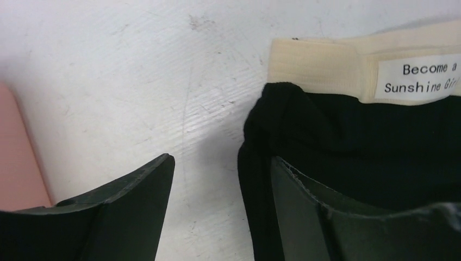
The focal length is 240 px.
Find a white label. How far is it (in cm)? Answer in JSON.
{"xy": [418, 79], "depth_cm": 15.5}
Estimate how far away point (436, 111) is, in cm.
16.3
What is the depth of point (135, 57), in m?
0.19
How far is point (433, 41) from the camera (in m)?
0.16
